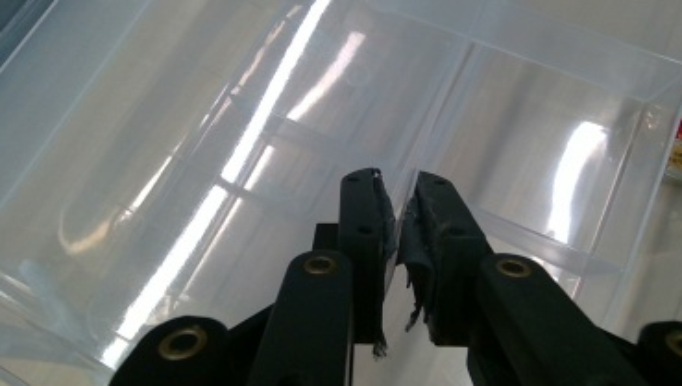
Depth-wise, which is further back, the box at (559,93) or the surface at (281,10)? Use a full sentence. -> Given the box at (559,93) and the surface at (281,10), the farther one from the lens is the surface at (281,10).
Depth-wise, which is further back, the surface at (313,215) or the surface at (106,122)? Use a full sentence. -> Given the surface at (313,215) and the surface at (106,122), the farther one from the lens is the surface at (106,122).
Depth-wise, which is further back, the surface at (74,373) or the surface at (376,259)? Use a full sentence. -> Given the surface at (74,373) and the surface at (376,259), the farther one from the lens is the surface at (74,373).
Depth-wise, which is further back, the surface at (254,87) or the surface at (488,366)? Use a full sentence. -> Given the surface at (254,87) and the surface at (488,366), the farther one from the lens is the surface at (254,87).
